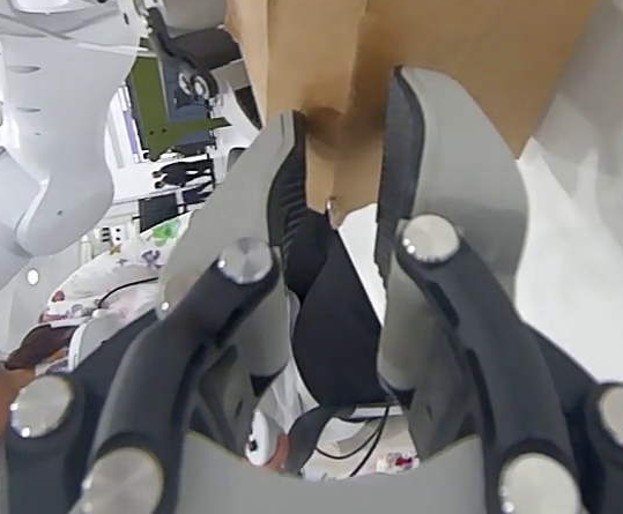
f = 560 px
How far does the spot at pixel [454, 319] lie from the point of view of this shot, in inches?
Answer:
3.1 in
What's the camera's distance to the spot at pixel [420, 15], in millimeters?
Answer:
106 mm
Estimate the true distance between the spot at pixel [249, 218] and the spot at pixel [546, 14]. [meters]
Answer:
0.083 m
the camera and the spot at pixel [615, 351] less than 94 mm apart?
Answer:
no
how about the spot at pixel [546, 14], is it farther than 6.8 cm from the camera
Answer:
yes
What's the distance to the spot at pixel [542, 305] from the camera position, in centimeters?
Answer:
19.8 cm
